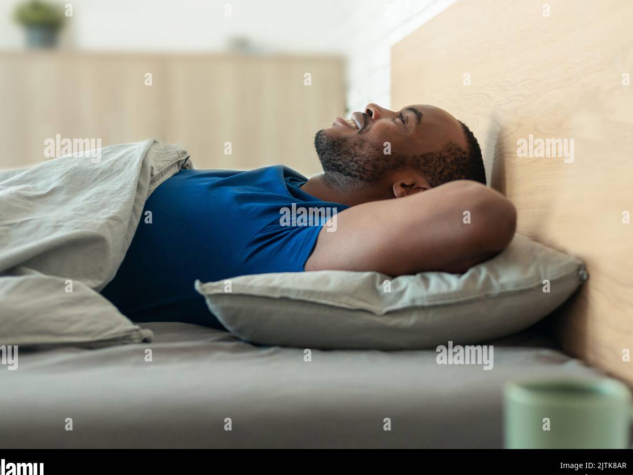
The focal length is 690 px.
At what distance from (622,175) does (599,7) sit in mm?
258

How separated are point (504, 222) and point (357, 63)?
2268 mm

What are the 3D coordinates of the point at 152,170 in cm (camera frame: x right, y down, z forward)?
(-32, -13, 133)

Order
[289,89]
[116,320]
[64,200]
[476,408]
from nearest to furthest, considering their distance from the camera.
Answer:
[476,408], [116,320], [64,200], [289,89]

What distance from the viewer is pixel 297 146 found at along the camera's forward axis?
3229mm

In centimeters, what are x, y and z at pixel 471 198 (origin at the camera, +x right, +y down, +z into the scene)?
(22, -5, 95)

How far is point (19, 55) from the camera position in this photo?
3049 mm

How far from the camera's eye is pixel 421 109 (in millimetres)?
1410

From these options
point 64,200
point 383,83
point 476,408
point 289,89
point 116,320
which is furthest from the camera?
point 289,89

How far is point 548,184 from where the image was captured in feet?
3.64

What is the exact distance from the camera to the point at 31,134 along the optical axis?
10.1 ft

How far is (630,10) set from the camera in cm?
88

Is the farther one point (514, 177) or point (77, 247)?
point (514, 177)

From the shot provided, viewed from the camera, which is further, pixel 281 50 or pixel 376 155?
pixel 281 50

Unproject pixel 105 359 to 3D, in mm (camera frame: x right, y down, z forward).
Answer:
(-273, 158, 885)

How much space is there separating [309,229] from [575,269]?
16.0 inches

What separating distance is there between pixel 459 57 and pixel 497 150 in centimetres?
36

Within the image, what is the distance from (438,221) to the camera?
0.96m

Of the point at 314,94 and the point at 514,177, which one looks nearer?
the point at 514,177

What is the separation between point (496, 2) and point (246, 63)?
1.92m

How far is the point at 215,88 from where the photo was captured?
3154 mm

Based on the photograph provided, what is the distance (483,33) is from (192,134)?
6.27ft

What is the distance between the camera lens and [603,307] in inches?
36.1
